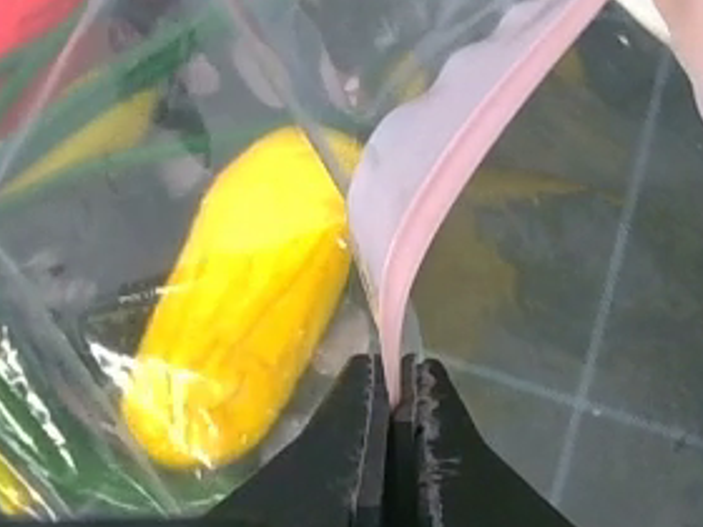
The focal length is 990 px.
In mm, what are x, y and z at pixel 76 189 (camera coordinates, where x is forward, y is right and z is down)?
(328, -90, -24)

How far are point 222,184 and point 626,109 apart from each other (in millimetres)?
120

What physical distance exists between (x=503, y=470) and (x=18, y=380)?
26.0 centimetres

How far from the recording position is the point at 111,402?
0.308 metres

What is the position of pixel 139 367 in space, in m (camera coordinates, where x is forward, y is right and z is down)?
(0.300, -0.063, 0.031)

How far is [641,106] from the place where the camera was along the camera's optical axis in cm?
26.4

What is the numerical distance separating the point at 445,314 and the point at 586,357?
0.043 m

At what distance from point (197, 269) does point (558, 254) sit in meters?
0.105

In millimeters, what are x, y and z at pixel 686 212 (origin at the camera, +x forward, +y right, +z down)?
(261, 91, -14)

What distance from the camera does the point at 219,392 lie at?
0.960 ft

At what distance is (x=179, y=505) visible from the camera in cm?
30.9

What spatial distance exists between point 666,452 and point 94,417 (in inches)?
6.81

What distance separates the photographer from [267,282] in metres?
0.283

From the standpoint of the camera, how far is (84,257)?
1.053ft

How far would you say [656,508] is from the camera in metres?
0.257

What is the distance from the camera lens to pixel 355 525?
3.25 inches

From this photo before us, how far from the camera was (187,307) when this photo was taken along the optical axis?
11.46 inches
